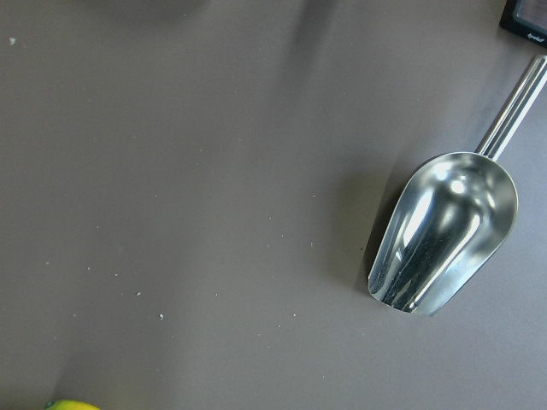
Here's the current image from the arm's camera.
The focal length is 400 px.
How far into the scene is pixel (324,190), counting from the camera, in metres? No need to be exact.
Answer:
about 0.35 metres
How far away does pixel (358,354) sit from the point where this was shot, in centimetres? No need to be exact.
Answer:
about 36 centimetres
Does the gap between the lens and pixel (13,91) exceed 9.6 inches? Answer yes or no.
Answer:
yes
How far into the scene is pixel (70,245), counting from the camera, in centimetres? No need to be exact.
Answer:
about 33 centimetres
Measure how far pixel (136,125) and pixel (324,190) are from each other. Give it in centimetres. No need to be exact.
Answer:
about 17 centimetres
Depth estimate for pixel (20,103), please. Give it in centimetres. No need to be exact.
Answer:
about 32 centimetres
